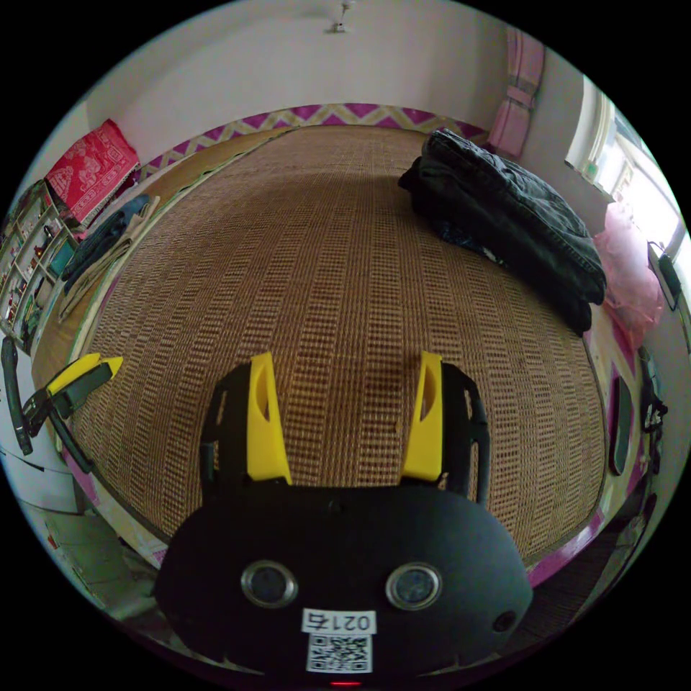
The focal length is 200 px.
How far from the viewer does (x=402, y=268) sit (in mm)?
211

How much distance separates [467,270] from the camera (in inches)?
8.71

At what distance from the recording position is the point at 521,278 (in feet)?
0.73

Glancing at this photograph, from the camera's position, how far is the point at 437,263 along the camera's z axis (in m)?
0.22

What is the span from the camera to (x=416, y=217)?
255 mm

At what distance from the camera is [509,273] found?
22.5cm

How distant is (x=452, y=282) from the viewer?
0.689ft

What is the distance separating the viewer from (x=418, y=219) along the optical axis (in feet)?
0.84
